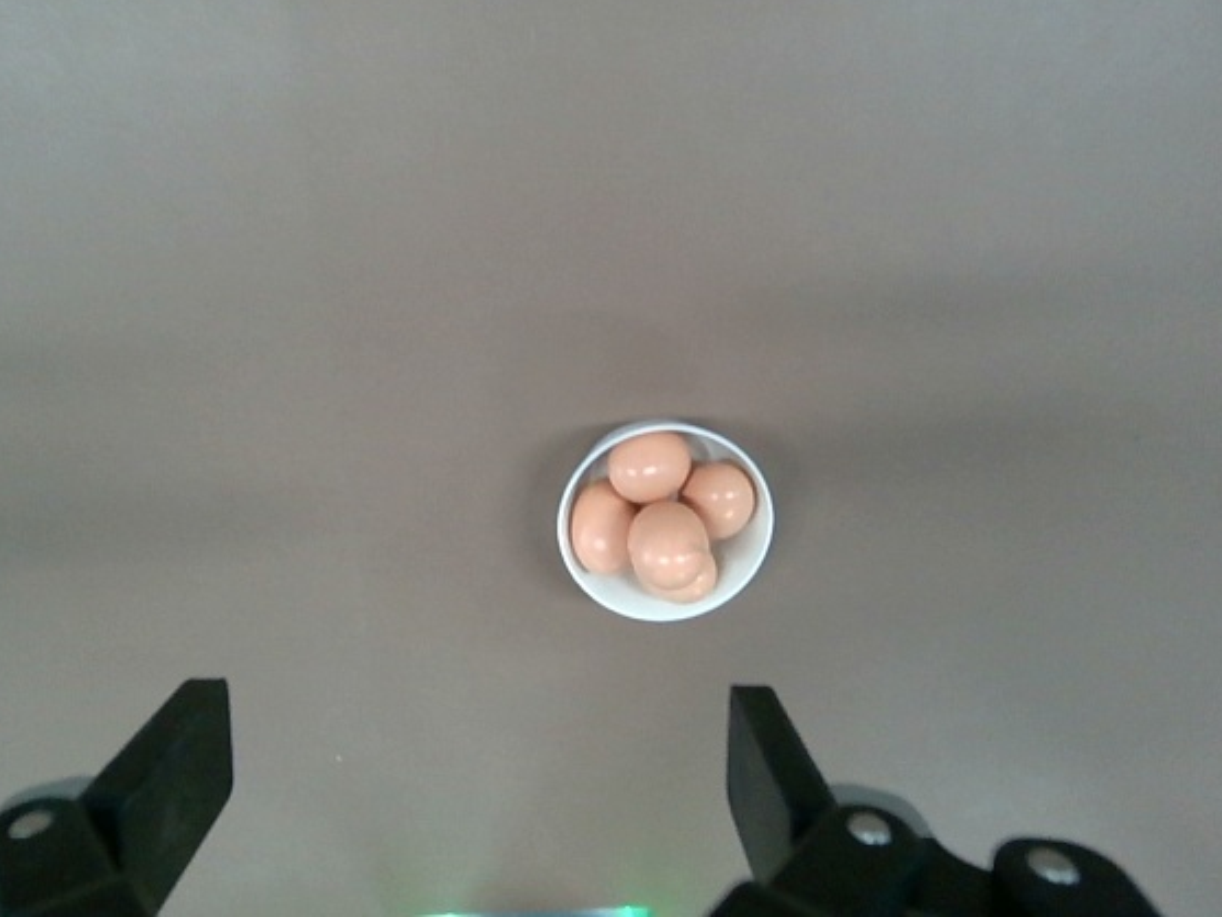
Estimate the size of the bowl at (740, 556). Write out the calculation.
Real span ≈ 12.0 cm
Edges: (558, 522), (773, 522)
Span in the image = 773 - 558 = 215 px
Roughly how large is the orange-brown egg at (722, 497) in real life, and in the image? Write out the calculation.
Real span ≈ 4.1 cm
Edges: (698, 465), (743, 525)
Span in the image = sqrt((743 - 698)^2 + (525 - 465)^2) = 75 px
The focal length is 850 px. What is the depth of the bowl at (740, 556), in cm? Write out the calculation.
Distance from the camera = focal length * real span / span in the image = 850 * 12.0 / 215 = 47.4 cm
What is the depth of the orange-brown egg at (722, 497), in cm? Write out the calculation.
Distance from the camera = focal length * real span / span in the image = 850 * 4.1 / 75 = 46.5 cm
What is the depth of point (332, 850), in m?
0.592
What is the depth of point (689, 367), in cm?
48.9
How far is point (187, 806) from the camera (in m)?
0.131
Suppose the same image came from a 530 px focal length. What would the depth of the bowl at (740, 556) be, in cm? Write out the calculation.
Distance from the camera = focal length * real span / span in the image = 530 * 12.0 / 215 = 29.6 cm
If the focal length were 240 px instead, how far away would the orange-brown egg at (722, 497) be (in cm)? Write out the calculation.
Distance from the camera = focal length * real span / span in the image = 240 * 4.1 / 75 = 13.1 cm
